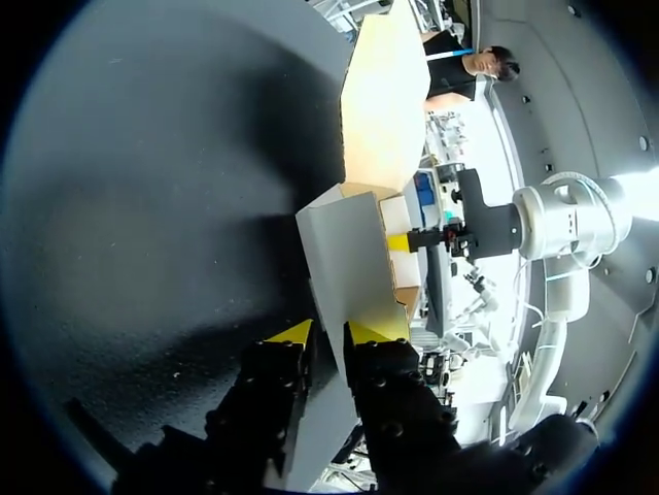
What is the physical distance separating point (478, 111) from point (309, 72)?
5.25 meters

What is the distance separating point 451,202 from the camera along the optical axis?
4028 mm

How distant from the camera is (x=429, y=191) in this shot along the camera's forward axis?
12.913ft

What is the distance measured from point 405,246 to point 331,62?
302mm

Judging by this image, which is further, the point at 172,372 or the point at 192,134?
the point at 192,134

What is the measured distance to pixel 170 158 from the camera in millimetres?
75

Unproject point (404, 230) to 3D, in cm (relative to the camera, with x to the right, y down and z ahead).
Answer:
(10.3, -1.6, 29.5)

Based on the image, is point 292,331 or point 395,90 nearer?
point 292,331

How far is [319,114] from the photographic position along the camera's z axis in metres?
0.20

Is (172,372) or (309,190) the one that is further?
(309,190)

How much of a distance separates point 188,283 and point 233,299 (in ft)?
0.08

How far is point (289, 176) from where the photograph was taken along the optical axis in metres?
0.15

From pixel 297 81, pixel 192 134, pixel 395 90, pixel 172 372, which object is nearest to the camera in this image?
pixel 172 372

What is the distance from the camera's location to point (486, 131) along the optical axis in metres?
3.35

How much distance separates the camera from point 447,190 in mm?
3998

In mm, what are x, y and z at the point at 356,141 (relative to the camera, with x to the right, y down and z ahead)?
(14, -56, 113)

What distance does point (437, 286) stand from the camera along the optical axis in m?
1.24

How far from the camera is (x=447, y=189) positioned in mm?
3993

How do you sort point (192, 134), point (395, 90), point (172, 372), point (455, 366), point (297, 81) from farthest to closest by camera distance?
1. point (455, 366)
2. point (297, 81)
3. point (395, 90)
4. point (192, 134)
5. point (172, 372)

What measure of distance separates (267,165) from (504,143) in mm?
5219

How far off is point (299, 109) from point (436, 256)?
4.100ft

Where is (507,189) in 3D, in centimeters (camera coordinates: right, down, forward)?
(371.7, -111.5, 339.1)

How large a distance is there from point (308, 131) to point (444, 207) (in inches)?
177.01
